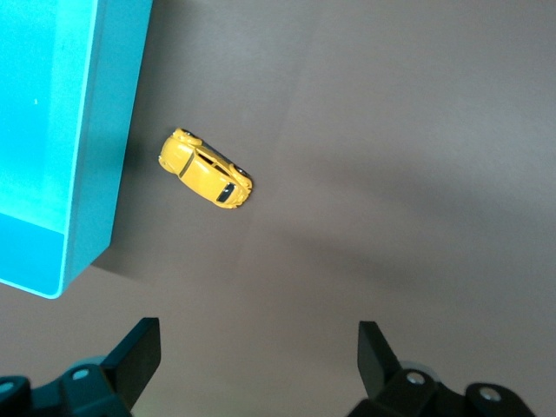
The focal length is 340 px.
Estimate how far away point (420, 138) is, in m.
0.350
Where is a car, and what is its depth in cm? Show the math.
Location: (205, 169)
Edges: (165, 141), (245, 200)
Size in pixels = sqrt((245 - 165)^2 + (200 - 141)^2) = 99 px
True size ≈ 10.5 cm
Distance = focal length * true size / size in pixels = 340 * 10.5 / 99 = 36.1 cm
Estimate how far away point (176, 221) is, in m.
0.405
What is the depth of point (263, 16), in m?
0.327
